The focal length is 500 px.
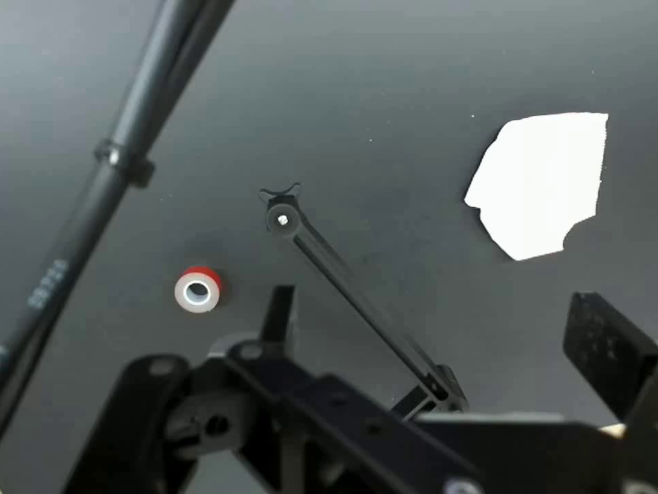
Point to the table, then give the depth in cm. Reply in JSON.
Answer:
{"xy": [378, 88], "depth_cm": 56.5}

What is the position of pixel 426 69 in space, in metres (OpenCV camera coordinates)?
(0.110, -0.199, 0.562)

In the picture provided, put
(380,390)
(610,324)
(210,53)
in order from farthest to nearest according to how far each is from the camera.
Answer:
(380,390)
(210,53)
(610,324)

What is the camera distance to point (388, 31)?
0.55 metres

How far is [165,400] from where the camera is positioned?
9.8cm

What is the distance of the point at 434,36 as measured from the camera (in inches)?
21.74

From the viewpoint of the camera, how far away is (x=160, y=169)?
57.5 cm

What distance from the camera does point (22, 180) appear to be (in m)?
0.57

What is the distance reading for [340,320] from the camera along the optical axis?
2.145 feet

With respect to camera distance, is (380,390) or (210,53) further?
(380,390)

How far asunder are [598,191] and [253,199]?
0.43m

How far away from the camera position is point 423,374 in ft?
1.41

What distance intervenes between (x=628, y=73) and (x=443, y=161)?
23.6 cm

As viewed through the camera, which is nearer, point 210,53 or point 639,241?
point 210,53

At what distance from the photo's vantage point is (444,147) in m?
0.59

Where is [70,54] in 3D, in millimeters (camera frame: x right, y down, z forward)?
(-269, -200, 532)

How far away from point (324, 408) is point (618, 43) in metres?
0.64

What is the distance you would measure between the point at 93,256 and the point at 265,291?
20.6cm
